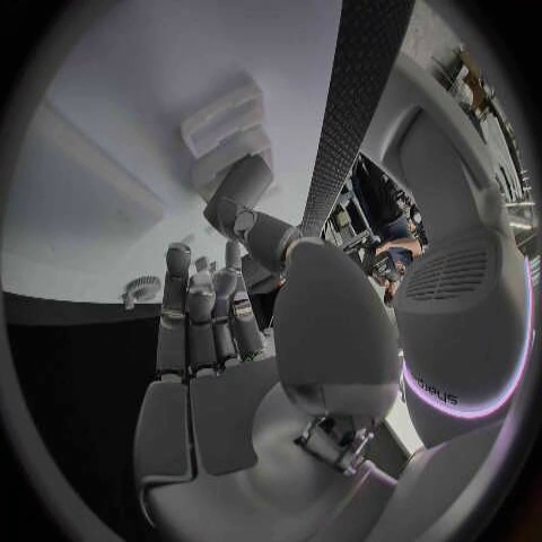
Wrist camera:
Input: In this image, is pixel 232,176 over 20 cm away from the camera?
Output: no
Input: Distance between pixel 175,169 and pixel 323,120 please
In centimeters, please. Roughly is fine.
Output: ~15 cm
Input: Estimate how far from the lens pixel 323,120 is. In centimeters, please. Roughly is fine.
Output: ~12 cm
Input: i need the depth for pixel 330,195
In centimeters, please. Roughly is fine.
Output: ~29 cm
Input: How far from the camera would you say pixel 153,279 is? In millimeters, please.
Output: ~204 mm
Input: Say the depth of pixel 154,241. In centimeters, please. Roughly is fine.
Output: ~15 cm
